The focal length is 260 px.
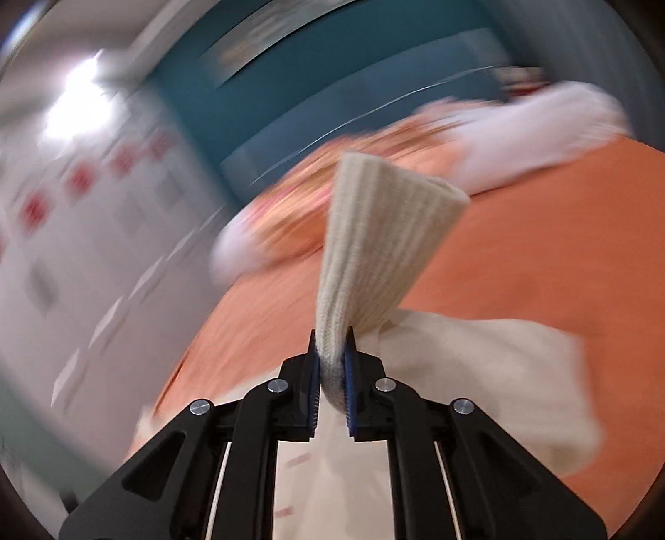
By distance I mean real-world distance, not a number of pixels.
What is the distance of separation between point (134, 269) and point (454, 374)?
157.1cm

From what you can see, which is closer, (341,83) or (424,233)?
(424,233)

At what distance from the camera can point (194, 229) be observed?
1.654 meters

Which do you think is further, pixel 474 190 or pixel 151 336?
pixel 151 336

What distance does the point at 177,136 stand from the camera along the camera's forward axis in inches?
65.55

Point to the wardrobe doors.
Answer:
(83, 233)

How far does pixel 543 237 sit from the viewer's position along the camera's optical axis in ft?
1.049

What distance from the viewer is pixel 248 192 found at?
5.796ft

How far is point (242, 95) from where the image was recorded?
1.427 meters

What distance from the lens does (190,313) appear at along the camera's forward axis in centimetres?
141.5

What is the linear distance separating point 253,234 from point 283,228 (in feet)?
0.443

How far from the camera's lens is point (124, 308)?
1010 millimetres

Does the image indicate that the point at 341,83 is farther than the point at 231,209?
No

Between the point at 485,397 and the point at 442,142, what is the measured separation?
1.901 feet

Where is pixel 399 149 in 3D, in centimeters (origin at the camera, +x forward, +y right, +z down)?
(60.4, 17.2, -31.7)

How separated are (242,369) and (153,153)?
1.822 meters

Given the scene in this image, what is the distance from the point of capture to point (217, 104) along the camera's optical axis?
1489 mm

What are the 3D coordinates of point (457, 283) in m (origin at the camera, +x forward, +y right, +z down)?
(0.372, 0.196, 0.022)
